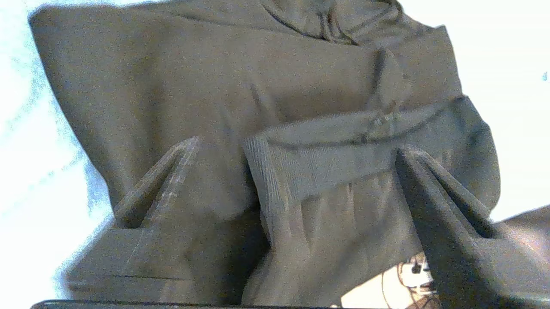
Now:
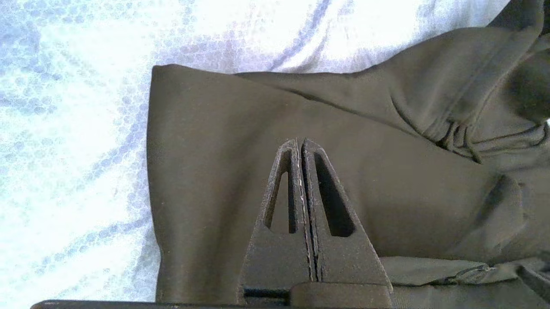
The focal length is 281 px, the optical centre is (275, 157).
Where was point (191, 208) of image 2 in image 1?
[112, 120]
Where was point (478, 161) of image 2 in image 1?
[357, 44]
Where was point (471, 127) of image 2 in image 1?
[339, 18]
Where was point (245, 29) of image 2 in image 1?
out of view
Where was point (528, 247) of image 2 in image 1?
[417, 103]
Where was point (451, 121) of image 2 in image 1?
[319, 14]
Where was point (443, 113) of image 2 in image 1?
[312, 9]
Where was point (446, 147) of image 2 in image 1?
[327, 39]
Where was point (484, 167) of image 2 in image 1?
[364, 50]
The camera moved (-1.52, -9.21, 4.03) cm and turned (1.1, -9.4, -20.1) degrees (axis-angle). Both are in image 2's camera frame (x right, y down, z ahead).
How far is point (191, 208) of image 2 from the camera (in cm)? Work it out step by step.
Match in image 1: (112, 120)
Lens distortion: small
With the camera's turn undone = (112, 120) rotated by (-1.1, 9.4, 20.1) degrees = (188, 86)
Parallax in y = 86 - 208 = -122 px
Pixels from centre = 86 - 157 = -71 px
Depth = (focal length * move down - pixels from centre * move ahead) / parallax = (281 * (-9.21) - (-71) * 4.03) / (-122) = (-2588.01 - (-286.13)) / (-122) = -2301.88 / (-122) = 18.9 cm
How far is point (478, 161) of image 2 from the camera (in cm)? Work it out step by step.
Match in image 1: (357, 44)
Lens distortion: small
With the camera's turn undone = (357, 44) rotated by (-1.1, 9.4, 20.1) degrees = (445, 88)
Parallax in y = 88 - 161 = -73 px
Pixels from centre = 88 - 157 = -69 px
Depth = (focal length * move down - pixels from centre * move ahead) / parallax = (281 * (-9.21) - (-69) * 4.03) / (-73) = (-2588.01 - (-278.07)) / (-73) = -2309.94 / (-73) = 31.6 cm
